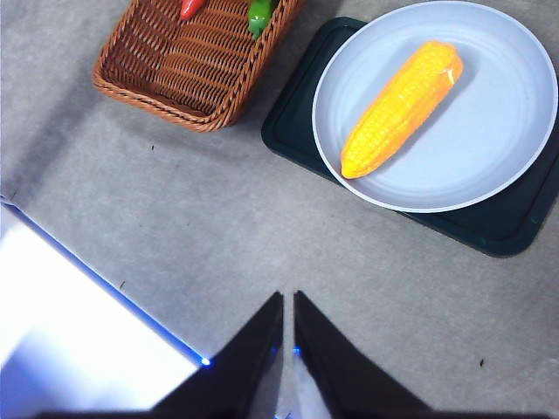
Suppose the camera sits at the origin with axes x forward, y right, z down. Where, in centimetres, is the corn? [32.4, 11.6, -10.8]
